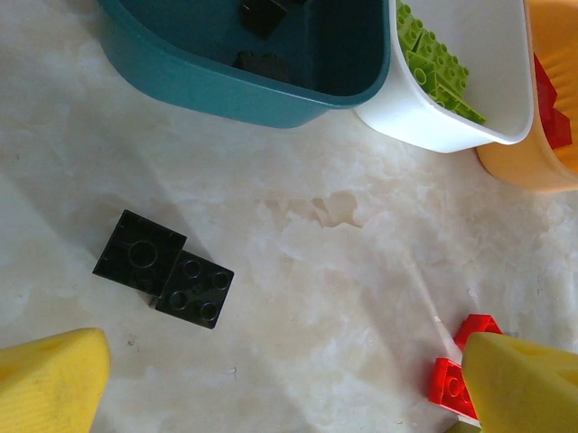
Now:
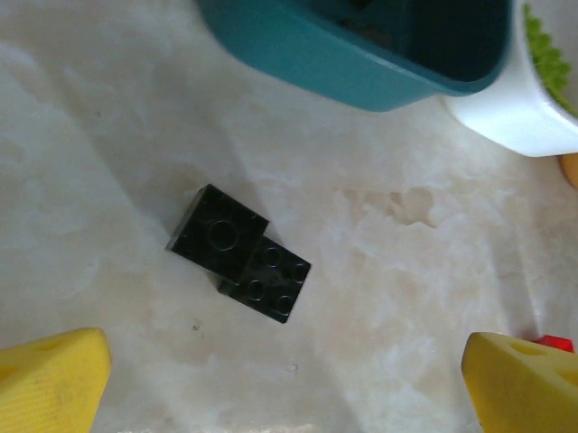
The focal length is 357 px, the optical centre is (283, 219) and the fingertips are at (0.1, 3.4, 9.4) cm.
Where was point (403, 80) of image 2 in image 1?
[293, 101]
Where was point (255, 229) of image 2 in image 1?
[174, 245]
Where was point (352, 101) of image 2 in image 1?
[261, 122]
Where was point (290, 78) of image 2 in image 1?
[200, 107]
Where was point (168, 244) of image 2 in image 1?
[94, 268]
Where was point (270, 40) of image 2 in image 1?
[167, 78]
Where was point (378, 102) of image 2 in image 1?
[283, 121]
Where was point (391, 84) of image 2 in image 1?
[286, 105]
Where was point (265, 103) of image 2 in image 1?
[181, 131]
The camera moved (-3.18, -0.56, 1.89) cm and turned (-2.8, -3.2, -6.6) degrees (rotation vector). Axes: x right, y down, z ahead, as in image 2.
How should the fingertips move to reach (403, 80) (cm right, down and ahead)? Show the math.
Same point in image 1: (293, 101)
Lens distortion: small
Without the rotation = (293, 101) rotated by (2.8, 3.2, 6.6) degrees = (328, 84)
Shift in x = 328 - 403 = -75 px
Pixels from centre = 328 - 283 = 45 px
Depth = (focal length · move right - pixels from centre · move ahead) / shift = (357 · (-3.18) - 45 · 1.89) / (-75) = (-1135.26 - 85.05) / (-75) = -1220.31 / (-75) = 16.3 cm
Right of the camera = (x - centre x) · depth / focal length = (403 - 283) · 16.3 / 357 = 5.5 cm
Down from the camera = (y - centre y) · depth / focal length = (80 - 219) · 16.3 / 357 = -6.3 cm
From the fingertips = (right, down, depth) - fingertips = (5.5, -6.3, 16.3) - (0.1, 3.4, 9.4) = (5.4, -9.7, 6.9) cm
If I closed now, would that point be between the fingertips? no
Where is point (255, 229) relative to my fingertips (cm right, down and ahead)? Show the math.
Same point in image 1: (174, 245)
Lens distortion: small
Without the rotation = (174, 245) rotated by (2.8, 3.2, 6.6) degrees = (194, 216)
Shift in x = 194 - 255 = -61 px
Pixels from centre = 194 - 283 = -89 px
Depth = (focal length · move right - pixels from centre · move ahead) / shift = (357 · (-3.18) - (-89) · 1.89) / (-61) = (-1135.26 - (-168.21)) / (-61) = -967.05 / (-61) = 15.9 cm
Right of the camera = (x - centre x) · depth / focal length = (255 - 283) · 15.9 / 357 = -1.2 cm
Down from the camera = (y - centre y) · depth / focal length = (229 - 219) · 15.9 / 357 = 0.4 cm
From the fingertips = (right, down, depth) - fingertips = (-1.2, 0.4, 15.9) - (0.1, 3.4, 9.4) = (-1.3, -3.0, 6.5) cm
If I closed now, would that point be between the fingertips? no
